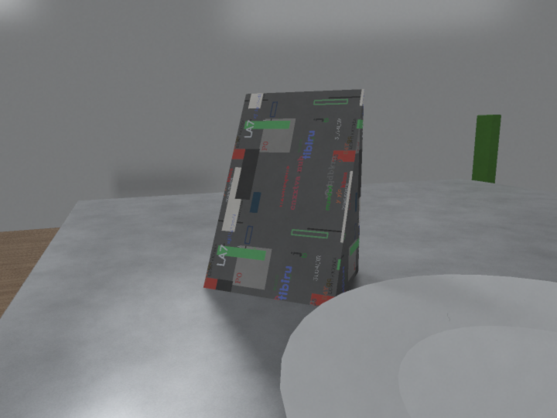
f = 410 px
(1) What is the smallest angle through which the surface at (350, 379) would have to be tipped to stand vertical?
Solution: roughly 78 degrees
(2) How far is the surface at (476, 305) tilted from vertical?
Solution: roughly 74 degrees
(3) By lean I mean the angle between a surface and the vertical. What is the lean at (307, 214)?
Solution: roughly 28 degrees
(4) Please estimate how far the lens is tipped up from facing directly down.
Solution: roughly 79 degrees
